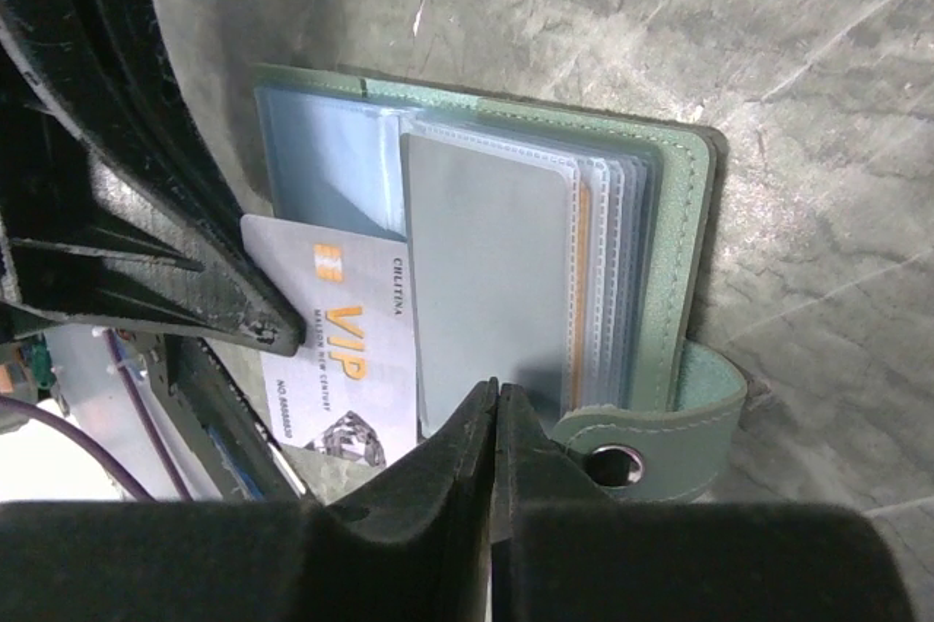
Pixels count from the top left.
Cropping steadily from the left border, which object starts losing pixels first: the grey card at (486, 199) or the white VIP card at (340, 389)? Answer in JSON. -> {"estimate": "the white VIP card"}
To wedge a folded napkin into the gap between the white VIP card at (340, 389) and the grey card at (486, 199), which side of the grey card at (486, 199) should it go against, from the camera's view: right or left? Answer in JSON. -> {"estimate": "left"}
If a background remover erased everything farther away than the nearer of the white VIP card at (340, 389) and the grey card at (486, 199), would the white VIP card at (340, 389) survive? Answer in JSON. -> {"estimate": "no"}
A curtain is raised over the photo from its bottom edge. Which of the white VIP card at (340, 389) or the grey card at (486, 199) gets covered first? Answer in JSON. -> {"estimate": "the white VIP card"}
